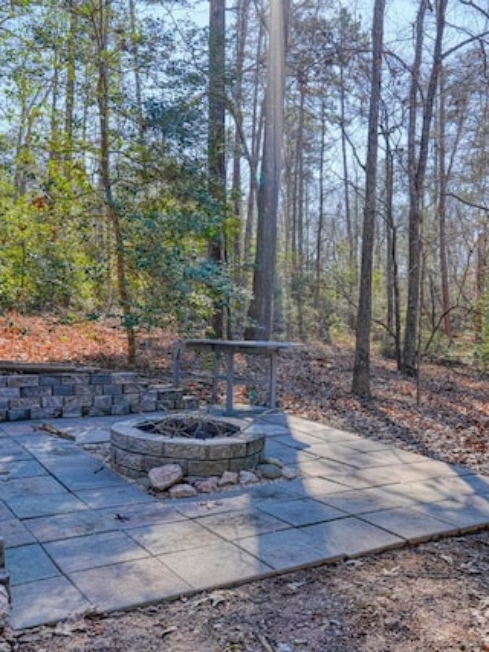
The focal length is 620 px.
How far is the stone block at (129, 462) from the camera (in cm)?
438.7
